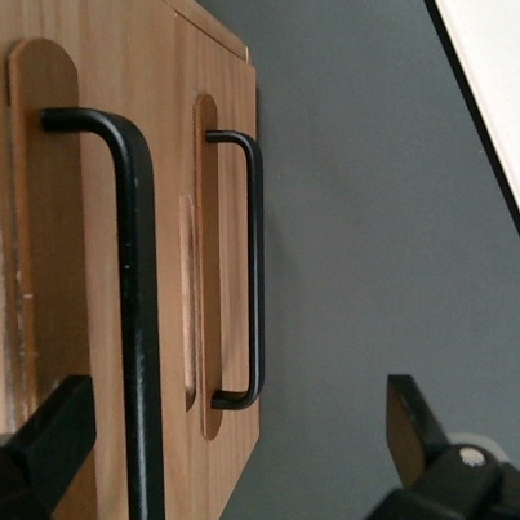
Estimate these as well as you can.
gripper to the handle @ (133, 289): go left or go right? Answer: left
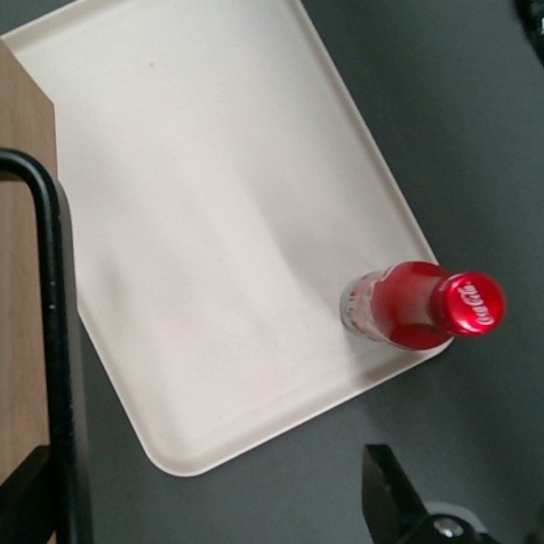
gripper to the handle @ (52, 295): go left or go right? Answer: left
